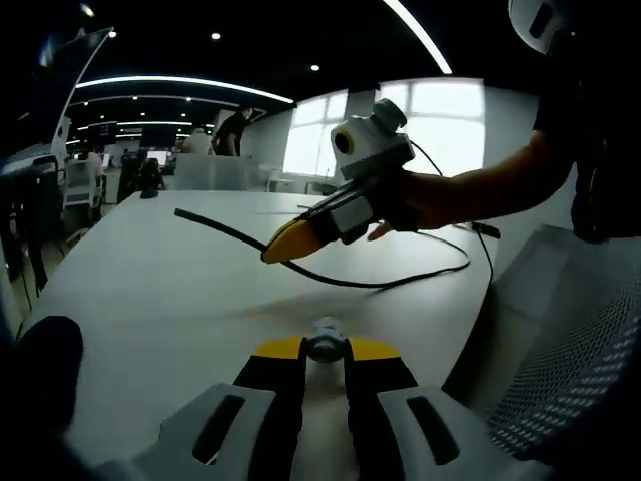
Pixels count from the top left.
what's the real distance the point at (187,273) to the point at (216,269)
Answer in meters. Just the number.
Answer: 0.04
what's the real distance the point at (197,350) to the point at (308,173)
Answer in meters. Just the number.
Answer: 4.37
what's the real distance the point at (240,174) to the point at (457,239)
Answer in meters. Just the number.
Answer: 1.21
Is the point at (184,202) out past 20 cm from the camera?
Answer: yes
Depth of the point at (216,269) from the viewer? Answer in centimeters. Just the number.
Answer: 24
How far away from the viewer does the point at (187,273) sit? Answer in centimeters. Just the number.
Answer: 21
